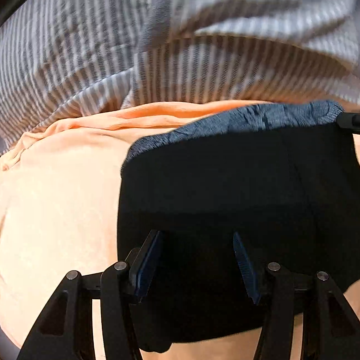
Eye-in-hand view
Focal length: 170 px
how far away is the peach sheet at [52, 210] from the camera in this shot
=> 191 millimeters
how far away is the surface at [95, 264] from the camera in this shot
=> 166 millimeters
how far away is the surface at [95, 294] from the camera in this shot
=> 62 millimeters
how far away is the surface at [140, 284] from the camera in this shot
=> 68 millimeters
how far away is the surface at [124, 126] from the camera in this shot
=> 232 millimeters
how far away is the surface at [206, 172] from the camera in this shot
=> 136 millimeters
